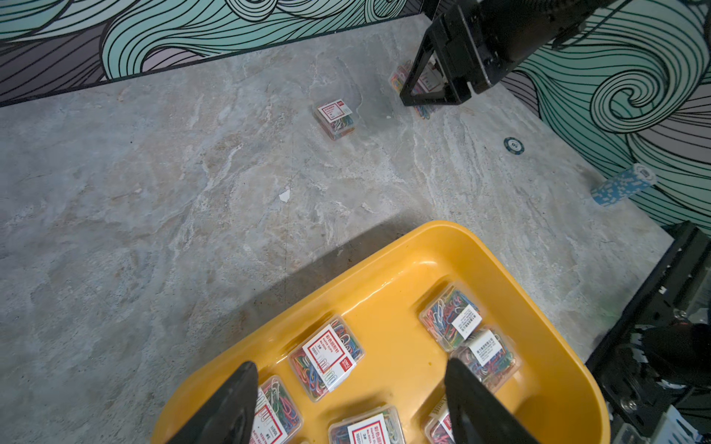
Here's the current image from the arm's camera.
Question: How far is the yellow tray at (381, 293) from my fingertips, in cm? Round it. Say it as you would aloud.
Answer: Twenty-one centimetres.

